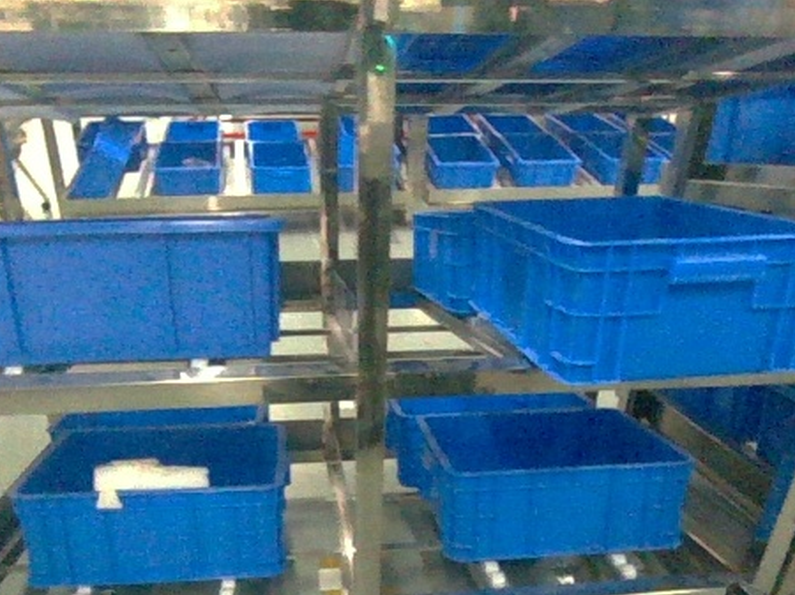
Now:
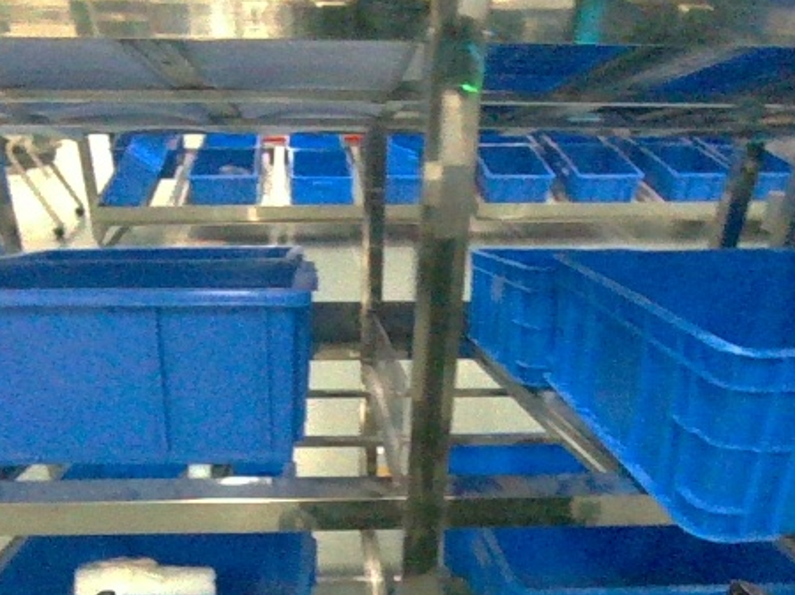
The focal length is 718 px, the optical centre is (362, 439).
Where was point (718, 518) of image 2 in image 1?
[577, 368]
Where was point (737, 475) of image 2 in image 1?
[587, 335]
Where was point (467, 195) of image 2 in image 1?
[388, 145]
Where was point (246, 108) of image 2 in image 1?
[222, 89]
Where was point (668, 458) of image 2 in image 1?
[545, 333]
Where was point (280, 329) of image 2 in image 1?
[258, 249]
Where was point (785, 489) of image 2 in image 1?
[621, 345]
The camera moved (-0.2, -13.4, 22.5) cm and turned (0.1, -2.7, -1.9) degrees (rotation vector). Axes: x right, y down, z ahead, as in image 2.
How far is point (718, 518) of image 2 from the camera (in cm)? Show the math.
In image 1: (577, 368)
Lens distortion: small
Corrected for the turn = (577, 368) rotated by (-0.1, 2.7, 1.9) degrees = (617, 376)
Shift in y = 376 - 518 = -142 px
Pixels from centre = 376 - 439 = -63 px
Depth = (focal length · move down - pixels from centre · move ahead) / shift = (718 · (-13.4) - (-63) · 22.5) / (-142) = (-9621.2 - (-1417.5)) / (-142) = -8203.7 / (-142) = 57.8 cm
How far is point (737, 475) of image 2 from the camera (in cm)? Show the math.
In image 1: (587, 335)
Lens distortion: small
Corrected for the turn = (587, 335) rotated by (-0.1, 2.7, 1.9) degrees = (628, 343)
Shift in y = 343 - 475 = -132 px
Pixels from centre = 343 - 439 = -96 px
Depth = (focal length · move down - pixels from centre · move ahead) / shift = (718 · (-13.4) - (-96) · 22.5) / (-132) = (-9621.2 - (-2160)) / (-132) = -7461.2 / (-132) = 56.5 cm
